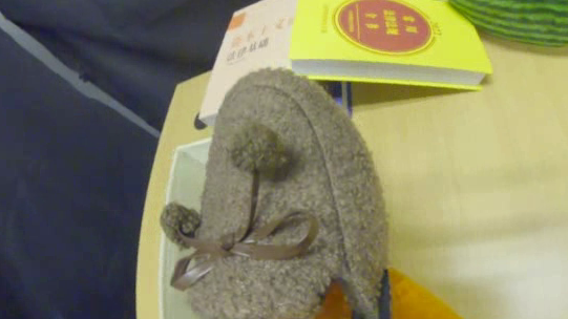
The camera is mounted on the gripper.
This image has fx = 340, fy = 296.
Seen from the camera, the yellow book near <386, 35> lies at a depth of 396 millimeters.
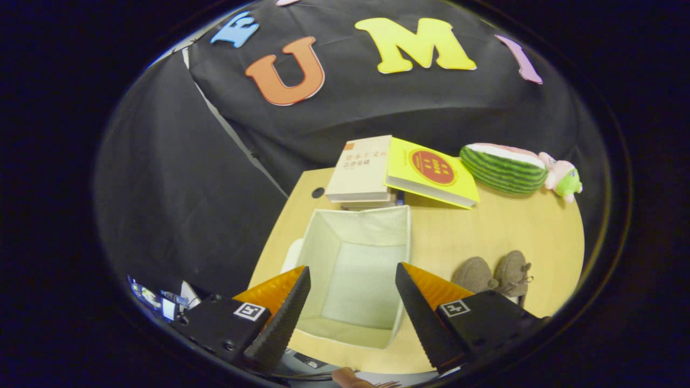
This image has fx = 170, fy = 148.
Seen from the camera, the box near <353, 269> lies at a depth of 400 millimeters.
